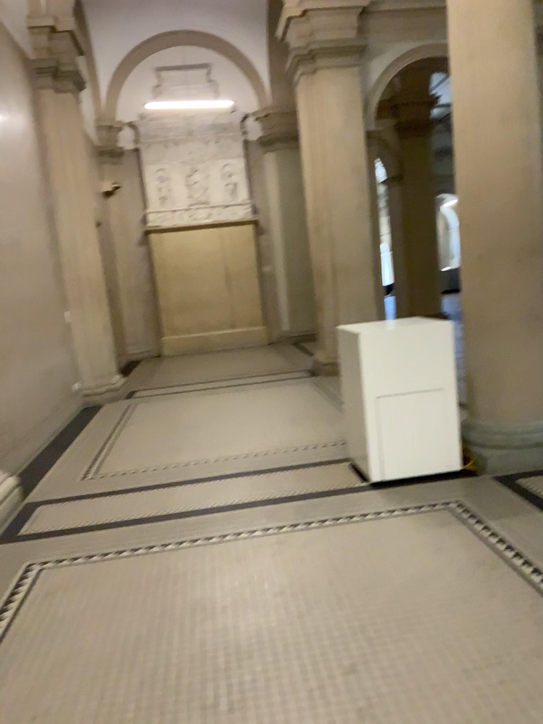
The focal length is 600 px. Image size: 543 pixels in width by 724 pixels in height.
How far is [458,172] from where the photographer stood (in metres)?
3.86

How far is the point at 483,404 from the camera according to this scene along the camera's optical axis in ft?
13.2

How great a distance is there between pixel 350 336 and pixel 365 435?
0.64 m

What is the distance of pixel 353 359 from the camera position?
3.83 meters

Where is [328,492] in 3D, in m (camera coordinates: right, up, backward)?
(0.35, -0.85, -3.84)

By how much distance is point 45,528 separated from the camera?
3.68 m

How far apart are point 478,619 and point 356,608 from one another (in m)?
0.48

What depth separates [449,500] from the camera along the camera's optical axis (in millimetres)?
3492

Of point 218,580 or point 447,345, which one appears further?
point 447,345

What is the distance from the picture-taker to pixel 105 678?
2.20 metres

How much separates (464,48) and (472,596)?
3.18 metres

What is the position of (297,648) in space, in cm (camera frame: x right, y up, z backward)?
(9, -109, -227)

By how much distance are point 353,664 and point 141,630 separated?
2.97 ft

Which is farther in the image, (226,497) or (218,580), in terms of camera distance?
(226,497)

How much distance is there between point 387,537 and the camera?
311cm

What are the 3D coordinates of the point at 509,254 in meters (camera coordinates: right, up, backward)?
(1.50, 0.67, -3.81)

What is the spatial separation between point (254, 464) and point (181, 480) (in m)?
0.57

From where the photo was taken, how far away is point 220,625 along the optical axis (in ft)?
8.12

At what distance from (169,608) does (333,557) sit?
0.82 metres

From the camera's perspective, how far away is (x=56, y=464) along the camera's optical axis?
4930 mm

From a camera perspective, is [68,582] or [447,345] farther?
[447,345]
